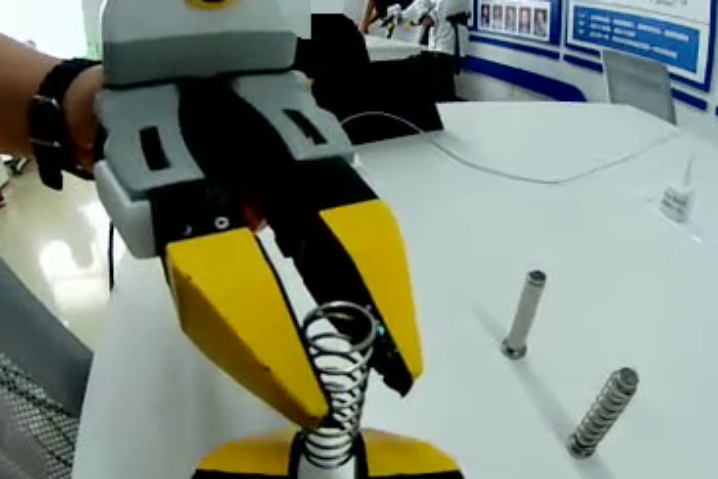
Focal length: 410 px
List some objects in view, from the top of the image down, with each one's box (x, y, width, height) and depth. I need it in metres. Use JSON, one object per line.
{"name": "gray mesh chair", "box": [603, 51, 74, 74], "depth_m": 1.206}
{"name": "black wristwatch", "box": [27, 59, 71, 131], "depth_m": 0.184}
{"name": "small white bottle", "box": [659, 156, 36, 67], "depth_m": 0.343}
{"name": "metal bolt", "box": [501, 270, 45, 90], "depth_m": 0.225}

